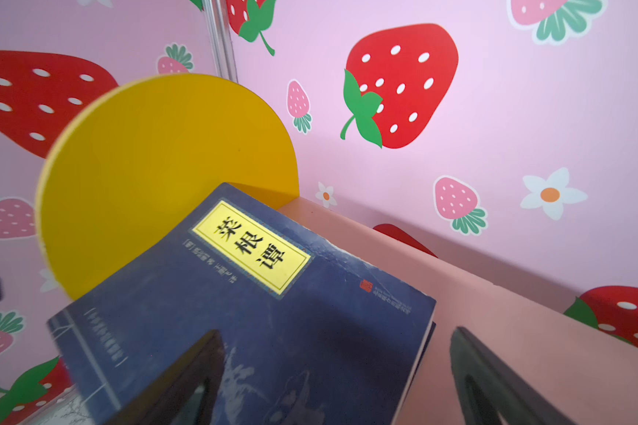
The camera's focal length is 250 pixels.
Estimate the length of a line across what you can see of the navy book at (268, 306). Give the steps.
Actual span ≈ 21.2 cm
Edges: (74, 301), (433, 312)
Apparent span = √((433 − 74)² + (312 − 301)²) = 359 px
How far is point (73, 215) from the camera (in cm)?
14.4
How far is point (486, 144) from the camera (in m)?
0.335
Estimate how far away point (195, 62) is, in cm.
54.6
